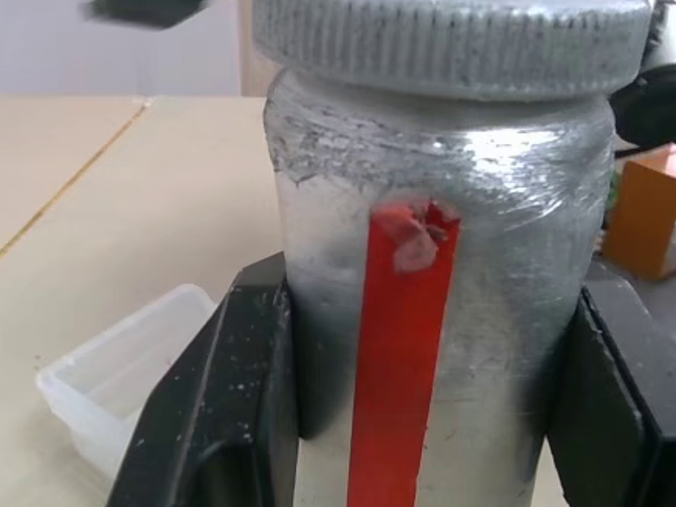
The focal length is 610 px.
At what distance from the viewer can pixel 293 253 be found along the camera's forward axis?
0.075 metres

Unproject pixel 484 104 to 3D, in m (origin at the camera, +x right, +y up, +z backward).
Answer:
(0.015, 0.015, -0.061)

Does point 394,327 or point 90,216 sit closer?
point 394,327

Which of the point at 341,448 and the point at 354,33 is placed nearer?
the point at 354,33

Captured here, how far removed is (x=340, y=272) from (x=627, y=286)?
39 millimetres

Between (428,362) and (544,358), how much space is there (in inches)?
0.61

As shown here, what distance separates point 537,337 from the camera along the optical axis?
0.236ft

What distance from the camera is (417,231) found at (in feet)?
0.209

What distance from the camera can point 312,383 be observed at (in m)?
0.080

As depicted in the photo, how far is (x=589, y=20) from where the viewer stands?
0.058m

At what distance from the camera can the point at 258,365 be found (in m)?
0.067

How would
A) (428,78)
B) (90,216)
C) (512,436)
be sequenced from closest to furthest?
(428,78), (512,436), (90,216)

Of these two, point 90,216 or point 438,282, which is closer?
point 438,282

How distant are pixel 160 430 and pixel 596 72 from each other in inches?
2.26

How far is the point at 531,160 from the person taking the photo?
6.2 centimetres

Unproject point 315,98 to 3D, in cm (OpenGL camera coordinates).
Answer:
(-0.2, 1.7, -6.5)

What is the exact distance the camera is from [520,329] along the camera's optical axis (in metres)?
0.070

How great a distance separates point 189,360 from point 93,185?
43.3cm

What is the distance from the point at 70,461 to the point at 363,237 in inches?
8.97

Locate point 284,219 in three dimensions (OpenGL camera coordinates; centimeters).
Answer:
(-0.6, 0.4, -7.5)

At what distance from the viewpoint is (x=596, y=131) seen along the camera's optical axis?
0.215 feet

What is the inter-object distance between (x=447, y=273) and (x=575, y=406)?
2.6 centimetres

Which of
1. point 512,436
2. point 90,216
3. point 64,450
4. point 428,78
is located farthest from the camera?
point 90,216
